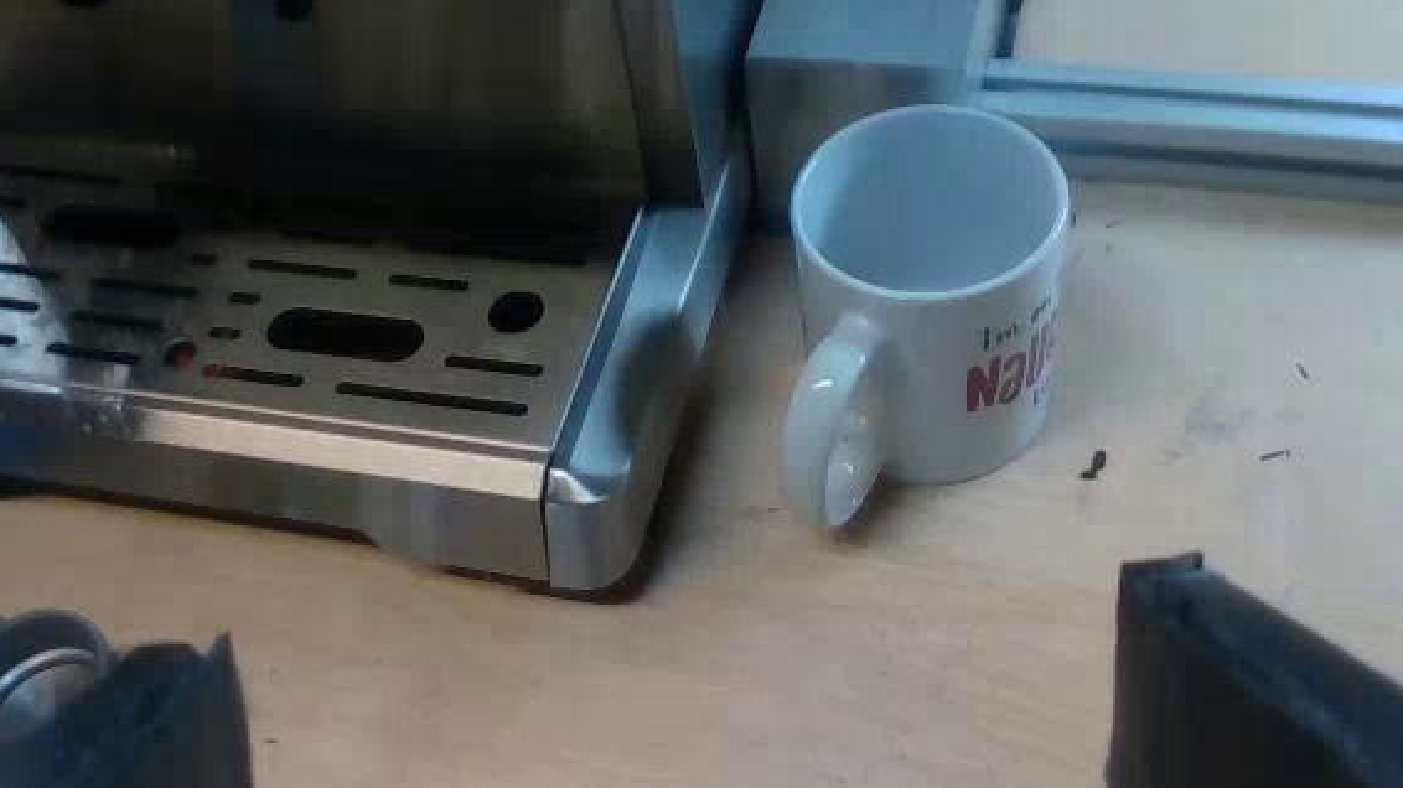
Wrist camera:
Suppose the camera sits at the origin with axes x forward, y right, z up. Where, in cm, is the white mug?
[49.5, 9.9, 5.3]
